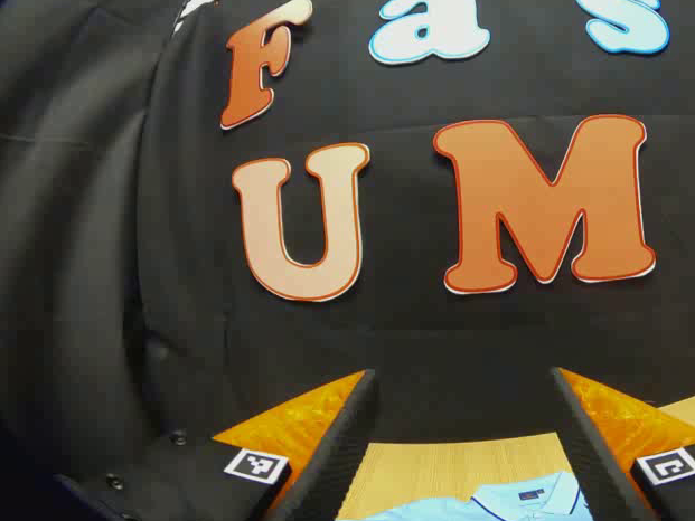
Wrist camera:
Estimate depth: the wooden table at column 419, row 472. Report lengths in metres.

0.553 metres

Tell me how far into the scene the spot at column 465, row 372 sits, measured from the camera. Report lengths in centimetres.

59.7 centimetres

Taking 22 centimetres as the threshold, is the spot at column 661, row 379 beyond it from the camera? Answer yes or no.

Yes

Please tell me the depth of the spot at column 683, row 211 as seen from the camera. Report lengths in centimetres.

40.2 centimetres

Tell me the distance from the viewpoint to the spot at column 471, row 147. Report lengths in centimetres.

53.0 centimetres

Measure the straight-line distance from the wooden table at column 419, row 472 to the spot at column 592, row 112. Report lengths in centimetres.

81.8 centimetres

